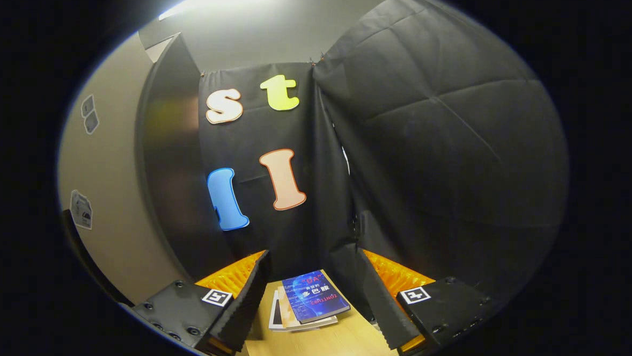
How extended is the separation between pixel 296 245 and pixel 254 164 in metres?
0.494

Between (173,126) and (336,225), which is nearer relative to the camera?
(173,126)

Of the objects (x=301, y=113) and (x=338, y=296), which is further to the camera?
(x=301, y=113)

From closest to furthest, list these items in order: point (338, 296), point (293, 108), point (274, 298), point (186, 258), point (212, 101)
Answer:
point (186, 258), point (338, 296), point (274, 298), point (212, 101), point (293, 108)

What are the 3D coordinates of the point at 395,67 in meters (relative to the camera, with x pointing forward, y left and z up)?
(0.391, -0.249, 0.393)

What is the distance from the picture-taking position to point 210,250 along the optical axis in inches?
13.56

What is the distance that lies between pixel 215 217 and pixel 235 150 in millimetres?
378

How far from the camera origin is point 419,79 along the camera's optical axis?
336 millimetres

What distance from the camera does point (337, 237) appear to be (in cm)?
84.2

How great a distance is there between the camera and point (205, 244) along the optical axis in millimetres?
329

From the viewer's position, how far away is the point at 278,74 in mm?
810

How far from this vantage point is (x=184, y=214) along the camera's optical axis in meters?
0.279

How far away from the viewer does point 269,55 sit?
2.632ft

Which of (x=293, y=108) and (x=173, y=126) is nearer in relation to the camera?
(x=173, y=126)

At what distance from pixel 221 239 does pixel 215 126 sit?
0.564 metres

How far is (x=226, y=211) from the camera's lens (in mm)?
640

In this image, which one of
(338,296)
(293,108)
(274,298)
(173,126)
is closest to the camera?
(173,126)

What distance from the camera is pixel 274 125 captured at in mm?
794

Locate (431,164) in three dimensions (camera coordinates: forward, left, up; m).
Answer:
(0.399, -0.321, 0.043)

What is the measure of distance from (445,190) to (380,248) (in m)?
0.495

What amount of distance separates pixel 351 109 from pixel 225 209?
2.315ft

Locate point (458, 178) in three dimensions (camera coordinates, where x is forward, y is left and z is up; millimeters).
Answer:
(328, -363, 0)

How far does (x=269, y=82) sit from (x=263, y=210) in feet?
2.515
